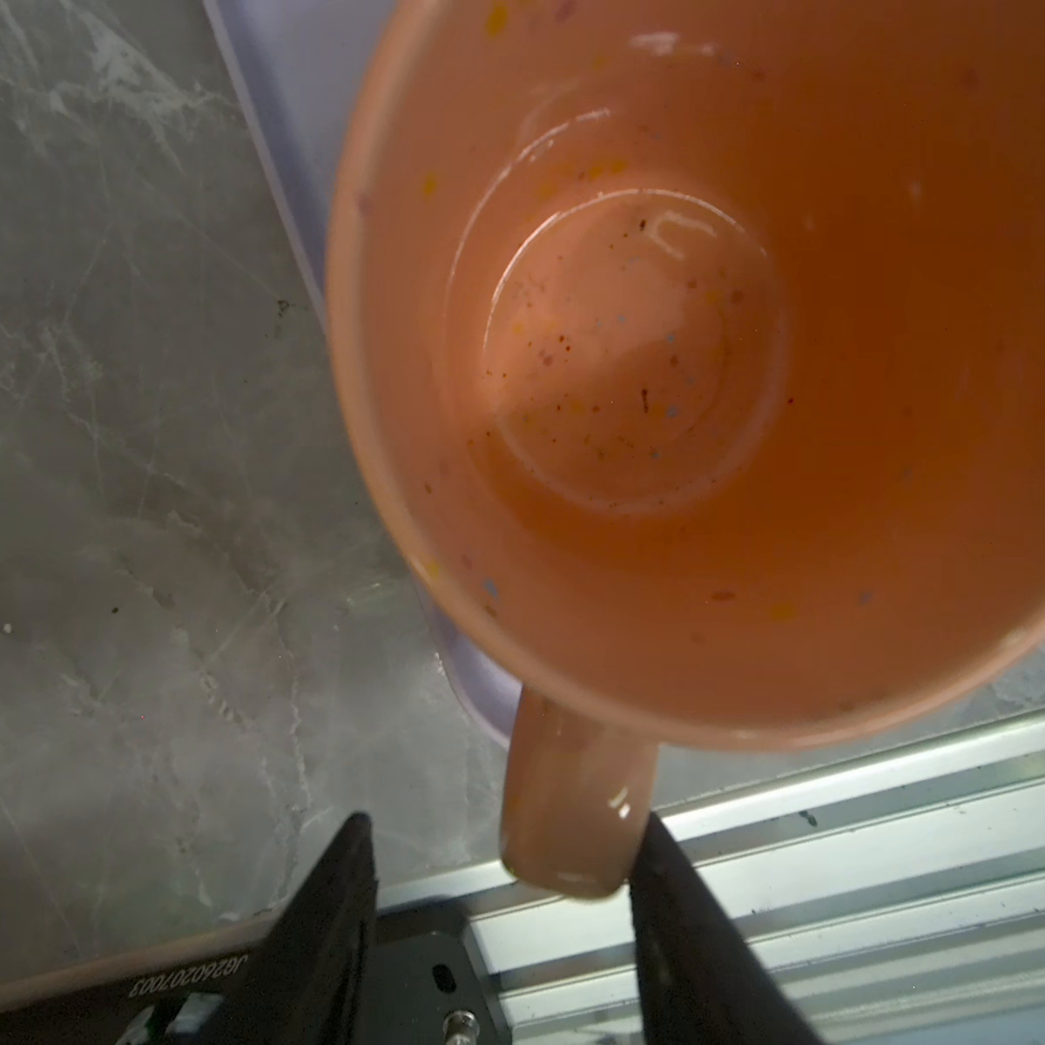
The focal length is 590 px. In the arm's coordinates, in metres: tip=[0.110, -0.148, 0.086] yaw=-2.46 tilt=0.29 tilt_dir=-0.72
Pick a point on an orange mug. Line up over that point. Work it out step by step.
Orange mug: pixel (728, 394)
Going straight down, the gripper lands at: (505, 844)
Offset right in the picture ≈ 0.049 m
Offset up in the picture ≈ 0.068 m
Picture right, in the arm's axes = (cos(yaw), sin(yaw)) = (cos(-2.46), sin(-2.46)) = (-0.777, -0.630)
Picture up, in the arm's axes = (-sin(yaw), cos(yaw)) = (0.630, -0.777)
Move = offset right × picture right + offset up × picture up = 0.049 × (-0.777, -0.630) + 0.068 × (0.630, -0.777) = (0.005, -0.084) m
New position = tip + move = (0.110, -0.148) + (0.005, -0.084) = (0.115, -0.232) m
Distance to move = √(0.005² + (-0.084)²) = 0.084 m
Lined up to begin with (within 0.02 m)? 0.084 ≥ 0.02, so no
